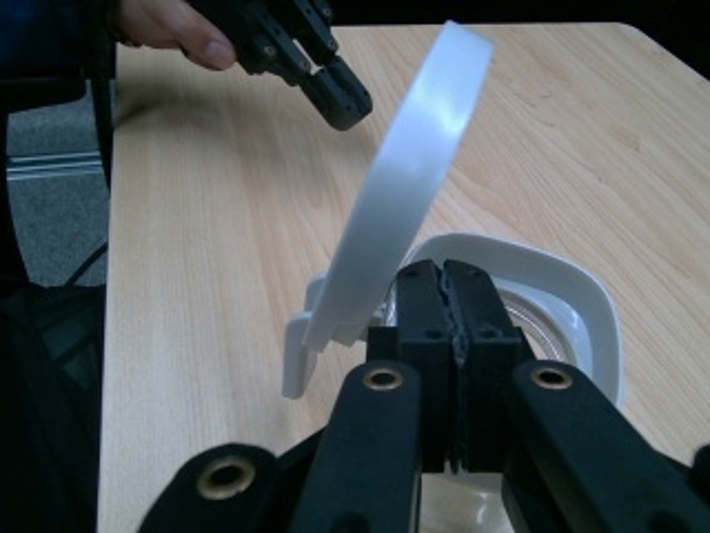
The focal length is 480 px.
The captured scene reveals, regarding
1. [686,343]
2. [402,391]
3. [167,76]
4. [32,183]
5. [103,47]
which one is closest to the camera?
[402,391]

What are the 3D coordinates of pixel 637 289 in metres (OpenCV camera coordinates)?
(0.181, 0.015, 0.292)

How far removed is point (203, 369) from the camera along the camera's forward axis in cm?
24.2

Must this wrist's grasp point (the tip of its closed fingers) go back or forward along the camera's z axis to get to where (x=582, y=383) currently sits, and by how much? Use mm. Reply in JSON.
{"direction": "back", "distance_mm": 44}

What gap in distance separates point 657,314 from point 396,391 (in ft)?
0.92

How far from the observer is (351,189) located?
1.114ft

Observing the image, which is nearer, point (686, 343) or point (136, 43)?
point (686, 343)

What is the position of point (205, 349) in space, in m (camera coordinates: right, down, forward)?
(-0.075, 0.042, 0.250)

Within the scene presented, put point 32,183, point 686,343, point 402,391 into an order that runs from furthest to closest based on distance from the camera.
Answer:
point 32,183 > point 686,343 > point 402,391

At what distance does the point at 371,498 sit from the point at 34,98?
0.39 metres

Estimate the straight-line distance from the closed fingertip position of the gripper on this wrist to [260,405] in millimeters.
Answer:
148

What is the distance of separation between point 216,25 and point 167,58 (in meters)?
0.17

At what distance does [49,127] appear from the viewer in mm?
1345

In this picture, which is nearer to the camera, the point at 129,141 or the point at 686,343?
the point at 686,343

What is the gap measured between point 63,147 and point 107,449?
4.310ft

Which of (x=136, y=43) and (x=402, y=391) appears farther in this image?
(x=136, y=43)

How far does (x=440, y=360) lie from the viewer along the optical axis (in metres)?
0.08

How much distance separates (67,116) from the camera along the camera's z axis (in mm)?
1384

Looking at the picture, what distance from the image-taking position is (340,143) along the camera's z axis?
37.3cm

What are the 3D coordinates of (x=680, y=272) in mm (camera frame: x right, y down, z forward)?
(219, 4, 305)

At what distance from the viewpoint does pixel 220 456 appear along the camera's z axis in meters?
0.06

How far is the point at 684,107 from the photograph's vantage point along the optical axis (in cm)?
45.2

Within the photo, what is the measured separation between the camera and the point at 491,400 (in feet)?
0.25

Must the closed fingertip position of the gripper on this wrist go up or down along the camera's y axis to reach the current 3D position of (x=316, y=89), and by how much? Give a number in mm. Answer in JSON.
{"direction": "up", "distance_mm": 119}

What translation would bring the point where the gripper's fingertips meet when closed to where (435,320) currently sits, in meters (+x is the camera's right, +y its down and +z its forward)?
(-0.005, 0.001, -0.026)

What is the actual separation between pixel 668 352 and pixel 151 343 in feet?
0.93

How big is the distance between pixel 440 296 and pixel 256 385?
0.16 metres
